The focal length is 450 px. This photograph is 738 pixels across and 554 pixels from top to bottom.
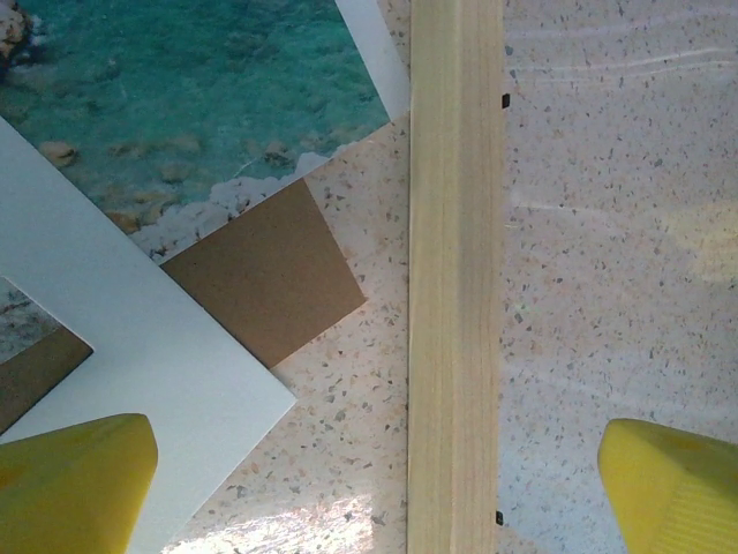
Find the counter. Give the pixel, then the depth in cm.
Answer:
[610, 231], 20.8 cm

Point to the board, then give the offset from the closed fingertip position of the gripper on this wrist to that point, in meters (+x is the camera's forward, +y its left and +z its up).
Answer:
(265, 283), offset (0.038, 0.031, 0.032)

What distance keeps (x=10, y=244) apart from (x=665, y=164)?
27.1 cm

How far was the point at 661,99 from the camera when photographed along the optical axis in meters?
0.224

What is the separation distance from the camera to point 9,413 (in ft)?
0.341

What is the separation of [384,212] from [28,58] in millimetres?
101

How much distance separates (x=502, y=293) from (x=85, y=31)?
154 mm

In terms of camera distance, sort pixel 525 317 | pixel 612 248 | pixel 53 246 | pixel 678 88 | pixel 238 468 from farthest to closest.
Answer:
pixel 678 88 > pixel 612 248 > pixel 525 317 > pixel 238 468 > pixel 53 246

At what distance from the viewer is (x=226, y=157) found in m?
0.124

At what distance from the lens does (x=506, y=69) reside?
0.174m

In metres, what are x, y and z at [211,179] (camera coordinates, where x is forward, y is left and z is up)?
(0.123, 0.043, 0.027)

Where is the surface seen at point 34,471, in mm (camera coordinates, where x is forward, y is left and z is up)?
(67, 51, -29)

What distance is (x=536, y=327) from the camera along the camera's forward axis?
0.187 m

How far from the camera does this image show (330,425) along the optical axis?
0.474 ft

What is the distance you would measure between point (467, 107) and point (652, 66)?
0.447 feet

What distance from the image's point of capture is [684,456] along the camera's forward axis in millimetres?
72

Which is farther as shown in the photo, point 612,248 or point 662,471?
point 612,248

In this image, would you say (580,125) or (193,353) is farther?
(580,125)

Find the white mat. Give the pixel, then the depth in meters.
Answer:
(138, 346), 0.116 meters

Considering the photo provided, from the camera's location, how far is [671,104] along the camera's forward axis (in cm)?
22.9
